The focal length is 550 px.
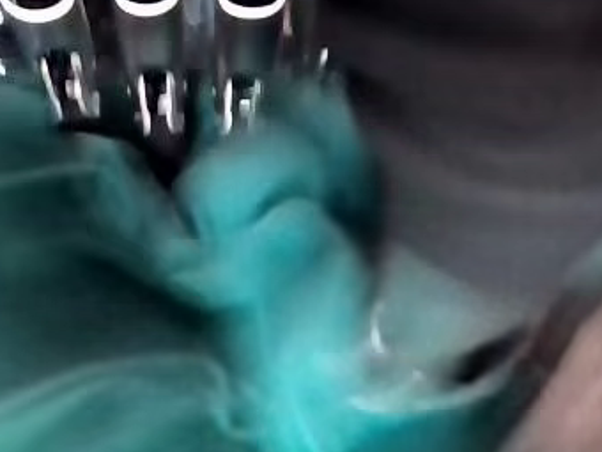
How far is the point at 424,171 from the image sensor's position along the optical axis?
2.83 inches

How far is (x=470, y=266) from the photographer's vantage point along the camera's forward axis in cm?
8.1

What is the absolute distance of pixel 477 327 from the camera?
84mm

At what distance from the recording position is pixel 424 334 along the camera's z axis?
8.7 cm

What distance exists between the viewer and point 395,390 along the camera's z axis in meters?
0.090

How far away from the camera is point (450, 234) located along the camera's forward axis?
7.8 centimetres

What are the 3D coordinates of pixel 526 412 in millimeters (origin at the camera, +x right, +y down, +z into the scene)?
(34, 28, 94)

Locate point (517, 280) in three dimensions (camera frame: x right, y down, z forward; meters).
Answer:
(0.029, 0.007, 0.082)

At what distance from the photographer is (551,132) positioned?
0.061 metres

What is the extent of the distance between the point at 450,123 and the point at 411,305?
0.105ft

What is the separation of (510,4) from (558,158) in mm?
19

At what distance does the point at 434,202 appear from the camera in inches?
2.94

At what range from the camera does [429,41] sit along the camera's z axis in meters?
0.057

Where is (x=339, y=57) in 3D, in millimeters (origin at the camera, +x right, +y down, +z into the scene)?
(4, -19, 64)
